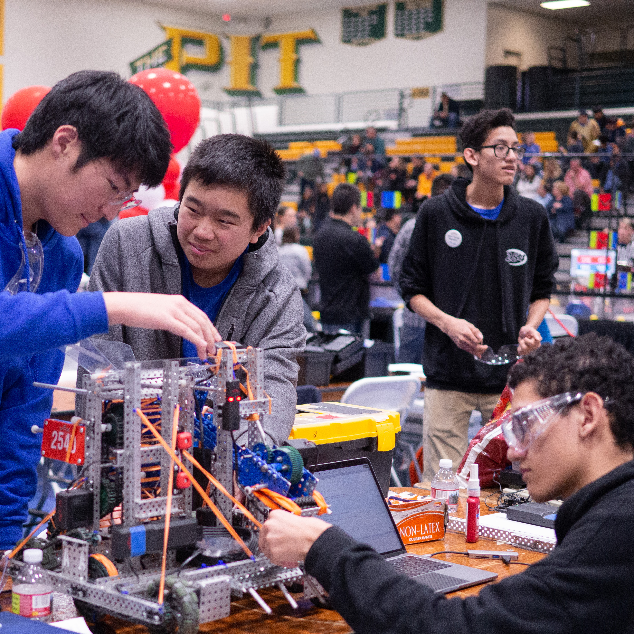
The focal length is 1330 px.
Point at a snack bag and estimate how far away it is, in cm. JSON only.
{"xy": [487, 447], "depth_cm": 296.8}
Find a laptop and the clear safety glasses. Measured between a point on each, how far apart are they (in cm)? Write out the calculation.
Laptop: at (381, 527), depth ≈ 233.4 cm
Clear safety glasses: at (535, 420), depth ≈ 192.2 cm
Offset across the image ≈ 27.8 cm
Depth offset = 233.4 - 192.2 = 41.2 cm
Straight-line distance = √(offset across the image² + depth offset²) = √(27.8² + 41.2²) = 49.7 cm
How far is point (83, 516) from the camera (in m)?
2.007
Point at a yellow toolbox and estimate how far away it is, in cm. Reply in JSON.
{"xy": [346, 435], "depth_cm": 279.5}
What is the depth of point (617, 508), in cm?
178.7
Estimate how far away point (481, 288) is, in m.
3.646
